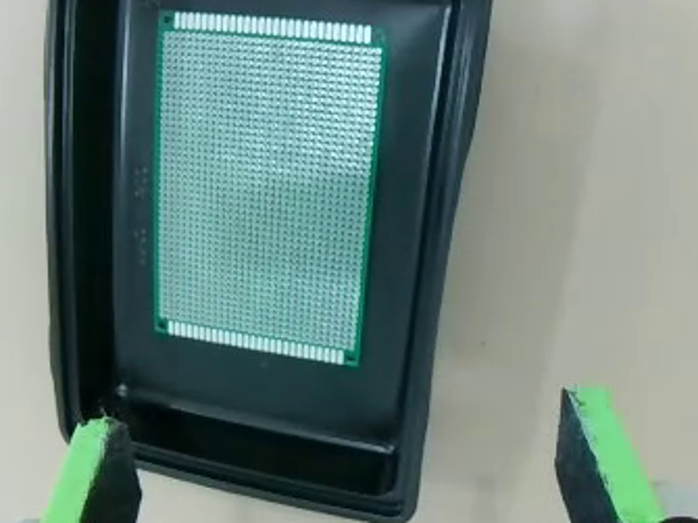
Q: Guess the length of the thin green circuit board.
[A] 23mm [B] 119mm [C] 39mm [D] 68mm
A: B
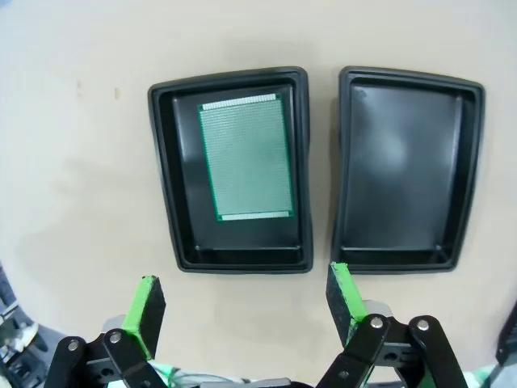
Q: Guess the length of the green board at <245, 139>.
[A] 49mm [B] 76mm [C] 118mm
A: C
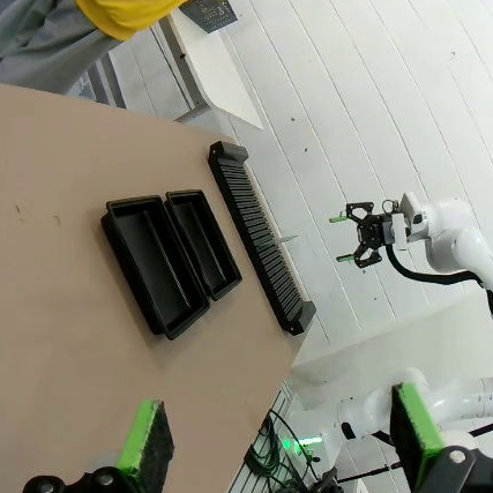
Q: Guess the length of the tray at <156, 264>.
[A] 189mm [B] 325mm [C] 962mm [D] 560mm
A: A
